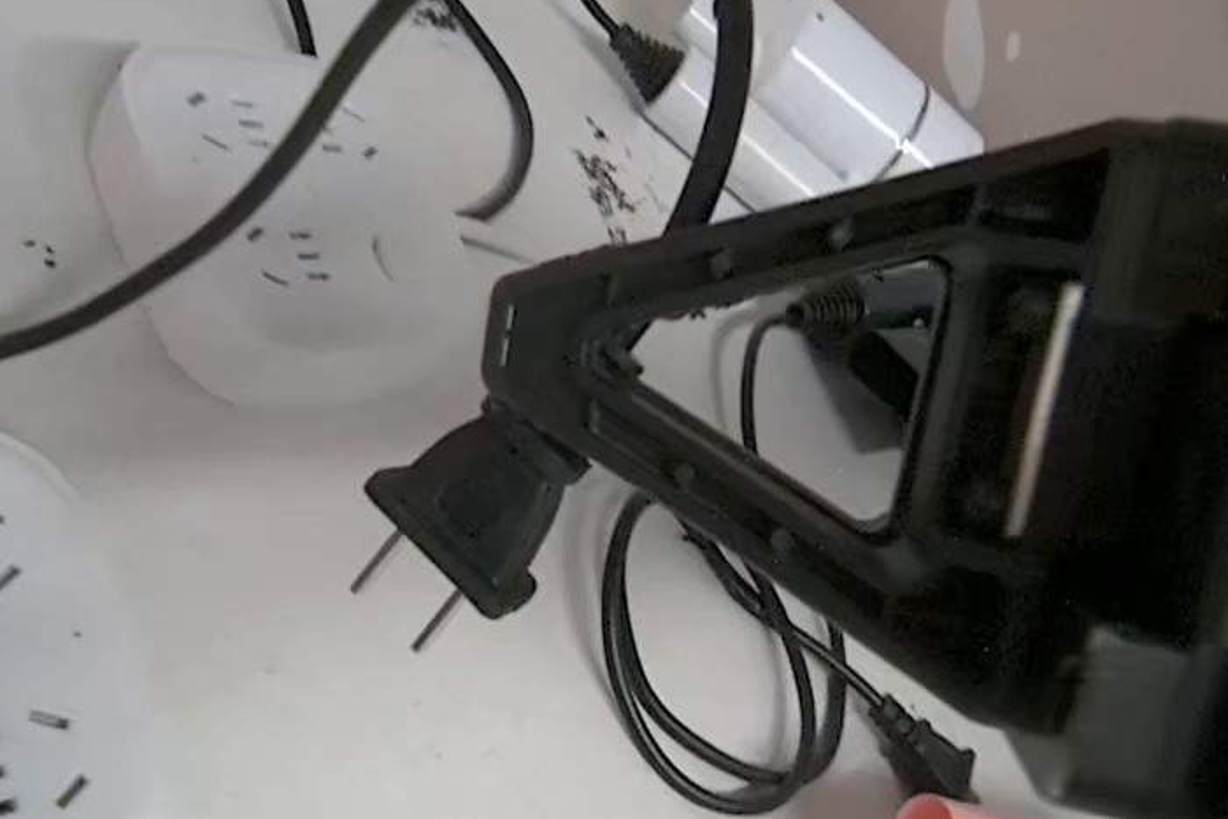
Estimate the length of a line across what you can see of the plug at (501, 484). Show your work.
Physical size ≈ 2.4 cm
Endpoints: (428, 560), (546, 439)
Size in the image = √((546 - 428)² + (560 - 439)²) = 169 px
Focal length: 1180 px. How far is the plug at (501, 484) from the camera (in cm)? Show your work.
Depth = focal length × physical size / size in the image = 1180 × 2.4 / 169 = 16.8 cm
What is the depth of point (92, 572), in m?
0.24
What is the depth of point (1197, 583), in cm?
11.4
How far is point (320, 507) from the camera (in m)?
0.32
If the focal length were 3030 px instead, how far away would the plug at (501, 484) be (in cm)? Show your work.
Depth = focal length × physical size / size in the image = 3030 × 2.4 / 169 = 43.0 cm
